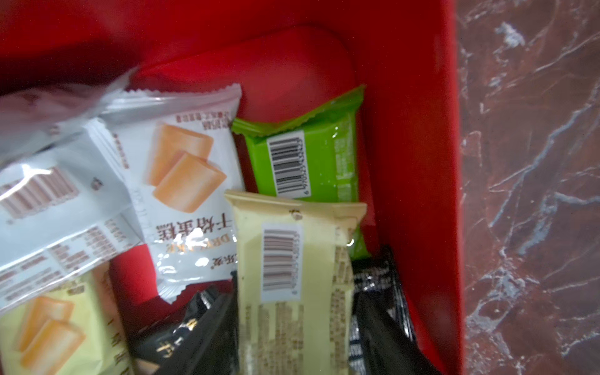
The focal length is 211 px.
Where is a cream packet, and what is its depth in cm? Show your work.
Location: (292, 233)
Endpoints: (238, 282), (353, 293)
Size in the image = √((353 - 238)² + (293 - 282)²) = 116 px
True size ≈ 4.3 cm
Depth = focal length × true size / size in the image = 211 × 4.3 / 116 = 7.8 cm
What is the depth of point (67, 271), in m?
0.086
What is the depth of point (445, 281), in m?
0.062
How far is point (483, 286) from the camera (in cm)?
13.5
